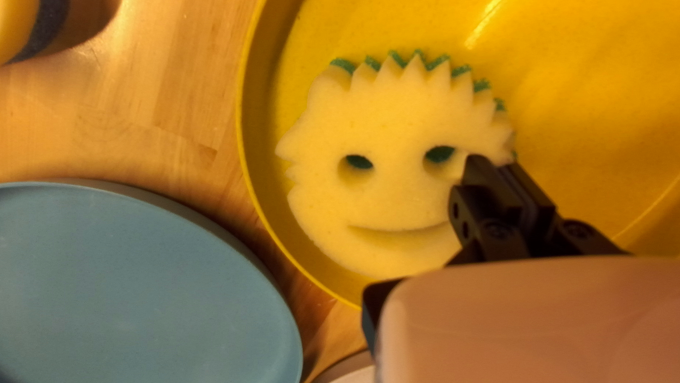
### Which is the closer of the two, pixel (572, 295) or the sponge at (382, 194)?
Pixel (572, 295)

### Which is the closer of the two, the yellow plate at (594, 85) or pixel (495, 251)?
Pixel (495, 251)

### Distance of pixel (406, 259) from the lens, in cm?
17.5 centimeters

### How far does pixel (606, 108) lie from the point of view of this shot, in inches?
7.4 inches

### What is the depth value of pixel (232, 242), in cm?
20.8 centimeters

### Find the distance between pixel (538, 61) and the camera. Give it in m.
0.176 meters

